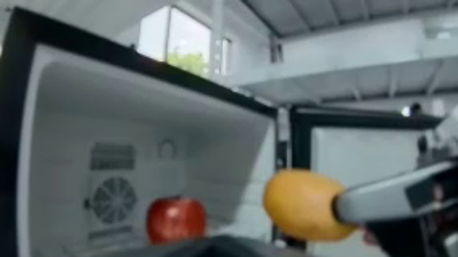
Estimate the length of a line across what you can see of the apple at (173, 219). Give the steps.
True size ≈ 7.3 cm
Opposite edges: (146, 224), (205, 214)
Size in pixels = √((205 − 146)² + (224 − 214)²) = 60 px
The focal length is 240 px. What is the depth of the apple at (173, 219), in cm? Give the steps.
Distance = focal length × true size ÷ size in pixels = 240 × 7.3 ÷ 60 = 29.2 cm
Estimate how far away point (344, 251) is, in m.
0.37
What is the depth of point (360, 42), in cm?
284.9
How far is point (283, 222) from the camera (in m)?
0.20
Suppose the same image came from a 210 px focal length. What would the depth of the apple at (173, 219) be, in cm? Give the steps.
Distance = focal length × true size ÷ size in pixels = 210 × 7.3 ÷ 60 = 25.6 cm
